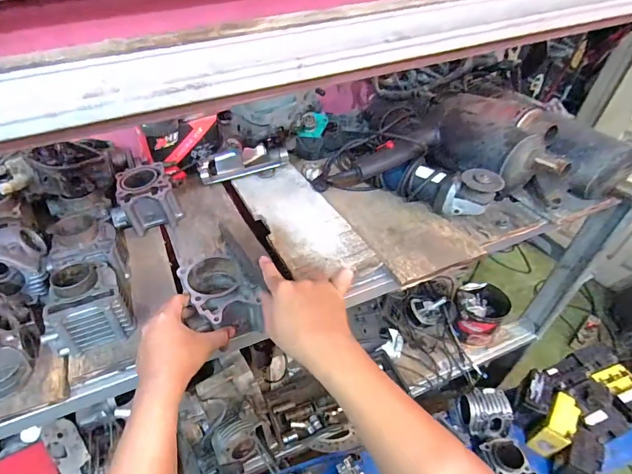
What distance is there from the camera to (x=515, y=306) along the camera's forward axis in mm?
2098

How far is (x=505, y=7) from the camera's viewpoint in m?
0.408

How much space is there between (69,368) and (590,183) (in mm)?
921

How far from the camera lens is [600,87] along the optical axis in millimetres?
1799

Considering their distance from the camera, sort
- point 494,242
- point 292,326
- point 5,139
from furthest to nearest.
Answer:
1. point 494,242
2. point 292,326
3. point 5,139

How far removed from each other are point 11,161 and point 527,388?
4.111 ft

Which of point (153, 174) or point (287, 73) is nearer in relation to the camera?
point (287, 73)

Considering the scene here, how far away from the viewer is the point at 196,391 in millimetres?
815

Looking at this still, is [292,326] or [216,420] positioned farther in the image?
[216,420]

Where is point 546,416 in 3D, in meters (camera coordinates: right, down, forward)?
(0.559, 0.444, 0.968)

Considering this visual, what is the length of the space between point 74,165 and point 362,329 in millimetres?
828

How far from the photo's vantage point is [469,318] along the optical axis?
114.4cm

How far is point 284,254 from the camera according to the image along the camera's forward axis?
672 mm

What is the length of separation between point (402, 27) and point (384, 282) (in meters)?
0.398

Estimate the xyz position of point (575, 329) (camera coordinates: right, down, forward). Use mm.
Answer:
(1137, 415, 1788)

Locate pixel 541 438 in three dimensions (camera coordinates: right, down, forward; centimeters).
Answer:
(55.5, 50.4, 97.6)

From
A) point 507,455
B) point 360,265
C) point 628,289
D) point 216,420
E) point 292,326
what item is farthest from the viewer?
point 628,289

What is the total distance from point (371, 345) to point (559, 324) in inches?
48.43

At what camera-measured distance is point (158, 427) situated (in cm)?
35.2

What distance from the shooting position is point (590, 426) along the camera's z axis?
954 mm

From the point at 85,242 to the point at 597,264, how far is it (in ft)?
6.992

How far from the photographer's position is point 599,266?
1892mm

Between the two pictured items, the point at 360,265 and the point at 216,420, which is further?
the point at 216,420
